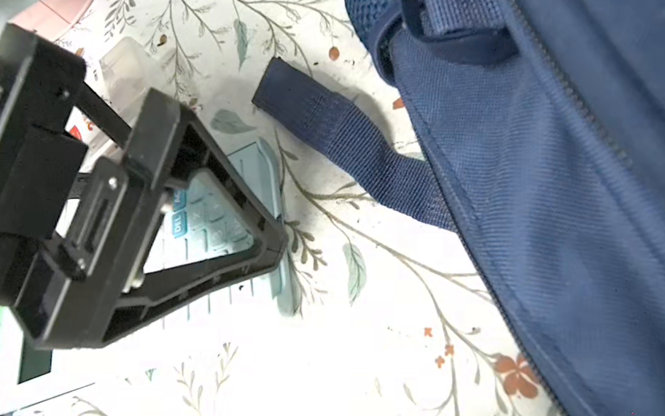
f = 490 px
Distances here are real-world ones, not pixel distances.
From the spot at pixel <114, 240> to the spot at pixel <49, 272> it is 2.0 centimeters.
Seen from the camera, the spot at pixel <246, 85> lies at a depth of 26.5 centimeters.
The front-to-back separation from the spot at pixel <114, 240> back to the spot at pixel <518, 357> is 2.4 centimeters.
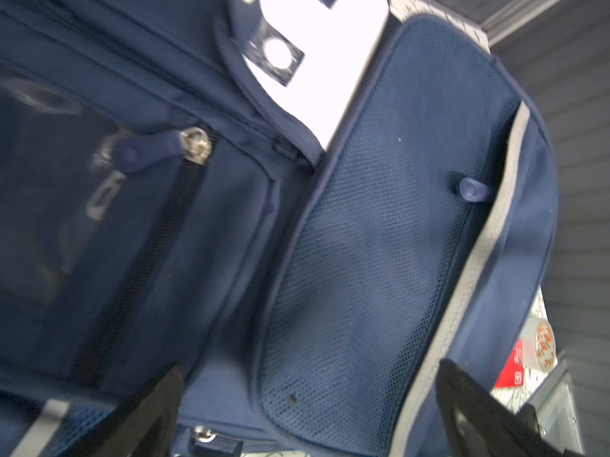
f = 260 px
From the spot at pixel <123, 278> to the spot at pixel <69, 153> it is 5.7 centimeters.
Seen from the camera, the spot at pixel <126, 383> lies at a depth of 10.0 centimeters.
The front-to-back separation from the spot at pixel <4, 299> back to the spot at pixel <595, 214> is 41.6 centimeters.
